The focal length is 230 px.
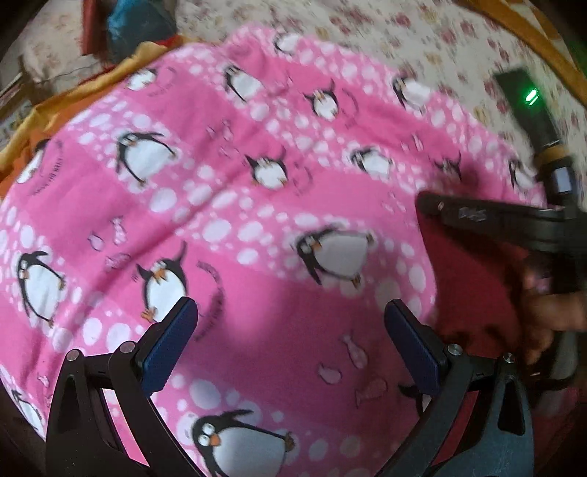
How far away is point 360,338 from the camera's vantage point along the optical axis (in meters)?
0.114

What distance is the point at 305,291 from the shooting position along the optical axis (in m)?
0.133

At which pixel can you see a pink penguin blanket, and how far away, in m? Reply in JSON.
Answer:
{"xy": [257, 206], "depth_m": 0.185}

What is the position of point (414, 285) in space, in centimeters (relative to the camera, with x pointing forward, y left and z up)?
(13.5, -8.5, -3.0)

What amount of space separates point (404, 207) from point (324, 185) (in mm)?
77

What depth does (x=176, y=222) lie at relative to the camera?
158mm

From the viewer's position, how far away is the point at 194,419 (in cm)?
8.3

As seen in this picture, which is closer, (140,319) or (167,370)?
(167,370)

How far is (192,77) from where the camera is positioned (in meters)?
0.178

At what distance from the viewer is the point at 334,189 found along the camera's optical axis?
20.0 cm

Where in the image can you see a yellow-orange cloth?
(92, 84)

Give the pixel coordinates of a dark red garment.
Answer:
[473,286]

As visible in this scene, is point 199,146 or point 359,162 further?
point 359,162

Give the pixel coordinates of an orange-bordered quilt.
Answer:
[528, 40]

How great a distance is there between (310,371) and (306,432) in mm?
34

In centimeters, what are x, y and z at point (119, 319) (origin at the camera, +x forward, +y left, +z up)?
(11.4, 11.6, -5.3)

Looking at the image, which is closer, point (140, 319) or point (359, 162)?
point (140, 319)

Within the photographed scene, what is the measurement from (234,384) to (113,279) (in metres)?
0.109

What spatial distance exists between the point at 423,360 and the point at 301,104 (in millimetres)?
288

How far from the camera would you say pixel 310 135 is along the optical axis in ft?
0.780

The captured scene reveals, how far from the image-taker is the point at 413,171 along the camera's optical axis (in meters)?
0.232
